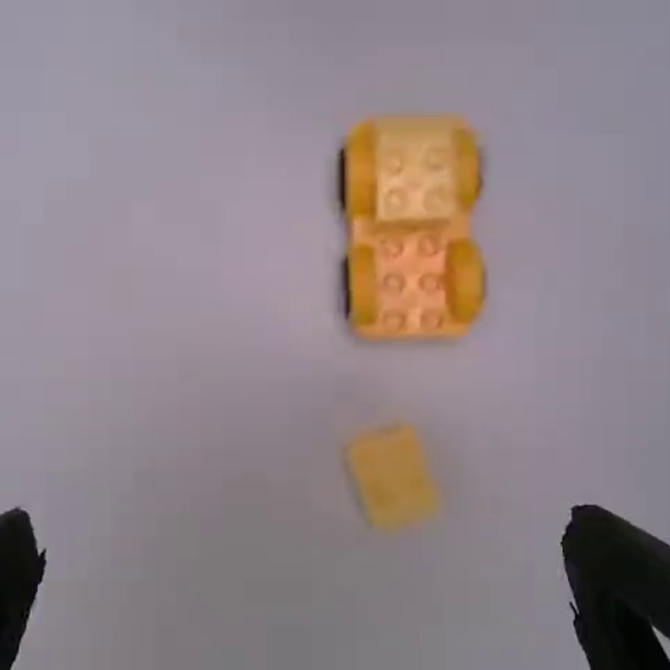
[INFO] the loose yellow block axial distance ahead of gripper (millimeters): 121
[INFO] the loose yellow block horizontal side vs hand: right
